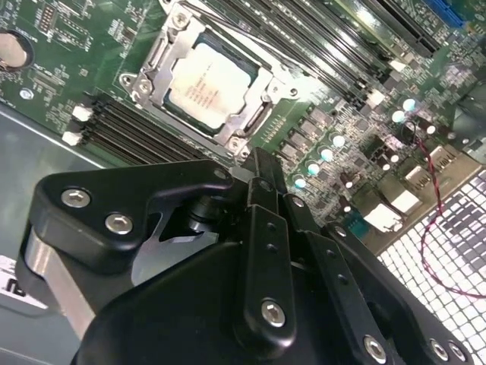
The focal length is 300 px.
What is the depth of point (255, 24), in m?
0.179
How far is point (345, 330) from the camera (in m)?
0.067
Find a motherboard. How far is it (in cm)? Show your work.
Position in the image: (332, 85)
Opposite edges: (29, 117), (456, 117)
Span in the image = 456 - 29 = 427 px
Actual span ≈ 30.0 cm
Distance from the camera = focal length * actual span / span in the image = 300 * 30.0 / 427 = 21.1 cm
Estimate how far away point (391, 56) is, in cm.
17.0
